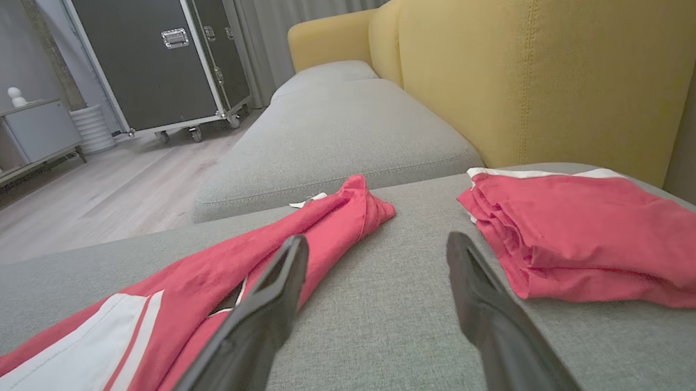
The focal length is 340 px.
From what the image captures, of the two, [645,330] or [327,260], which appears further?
[327,260]

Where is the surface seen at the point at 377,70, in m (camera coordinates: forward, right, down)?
(2.157, 0.185, -0.771)

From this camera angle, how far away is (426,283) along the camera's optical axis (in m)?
0.255

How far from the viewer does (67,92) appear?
2830mm

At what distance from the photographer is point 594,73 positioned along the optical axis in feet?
1.618

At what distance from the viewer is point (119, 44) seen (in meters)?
2.336

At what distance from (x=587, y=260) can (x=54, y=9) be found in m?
4.087

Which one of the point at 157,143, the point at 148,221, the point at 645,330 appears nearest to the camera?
the point at 645,330

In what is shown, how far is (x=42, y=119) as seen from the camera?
2.363m

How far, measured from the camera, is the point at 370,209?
0.347 m

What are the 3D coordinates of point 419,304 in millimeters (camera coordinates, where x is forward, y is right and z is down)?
(236, 51, 78)

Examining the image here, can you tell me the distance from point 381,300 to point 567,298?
124mm

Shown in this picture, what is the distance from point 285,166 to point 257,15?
3129mm

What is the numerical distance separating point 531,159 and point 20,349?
2.170 feet

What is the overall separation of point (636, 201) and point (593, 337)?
0.507 ft

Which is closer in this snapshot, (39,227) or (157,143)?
(39,227)

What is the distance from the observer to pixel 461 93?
2.440 feet

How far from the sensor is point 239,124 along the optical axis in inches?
112.20

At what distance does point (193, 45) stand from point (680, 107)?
8.363 feet

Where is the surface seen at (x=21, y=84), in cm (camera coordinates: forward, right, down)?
(262.2, -238.8, -80.9)

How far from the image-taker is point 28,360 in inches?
9.66

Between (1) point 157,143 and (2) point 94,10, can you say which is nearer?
(2) point 94,10

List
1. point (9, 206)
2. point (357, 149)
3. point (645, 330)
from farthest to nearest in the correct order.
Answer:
point (9, 206) → point (357, 149) → point (645, 330)
